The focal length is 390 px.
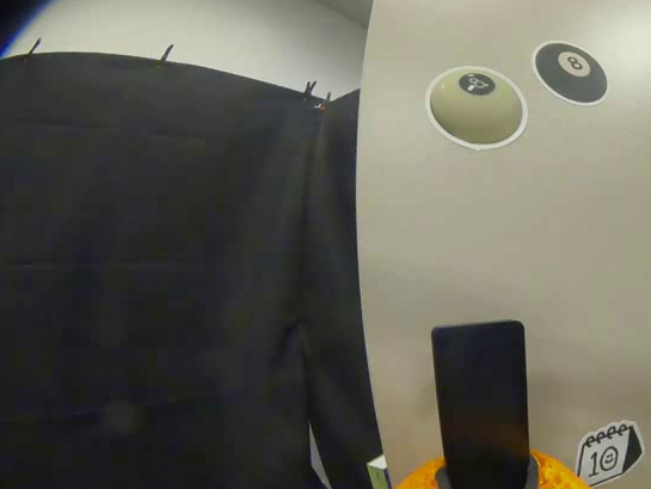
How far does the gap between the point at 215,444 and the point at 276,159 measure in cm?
87.5

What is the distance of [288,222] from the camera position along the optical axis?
3.766 feet

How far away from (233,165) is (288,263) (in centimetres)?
35.1

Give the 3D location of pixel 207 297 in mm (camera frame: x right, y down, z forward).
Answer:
(-305, 131, 947)

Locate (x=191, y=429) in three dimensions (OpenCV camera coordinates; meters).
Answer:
(-0.374, 0.459, 0.815)

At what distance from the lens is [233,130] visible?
3.487 feet

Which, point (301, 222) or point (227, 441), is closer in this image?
point (227, 441)

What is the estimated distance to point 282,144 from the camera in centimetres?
117.5

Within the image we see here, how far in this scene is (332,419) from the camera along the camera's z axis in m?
0.98

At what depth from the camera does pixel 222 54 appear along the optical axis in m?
1.27

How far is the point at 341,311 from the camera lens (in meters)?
1.03

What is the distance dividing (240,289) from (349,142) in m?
0.54

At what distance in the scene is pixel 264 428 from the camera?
924mm

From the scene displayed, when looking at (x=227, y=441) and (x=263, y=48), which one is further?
(x=263, y=48)

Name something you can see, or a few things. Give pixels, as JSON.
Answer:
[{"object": "grey sticker-covered cabinet door", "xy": [587, 246]}]

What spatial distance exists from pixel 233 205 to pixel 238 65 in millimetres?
706

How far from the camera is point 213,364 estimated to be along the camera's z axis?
35.80 inches
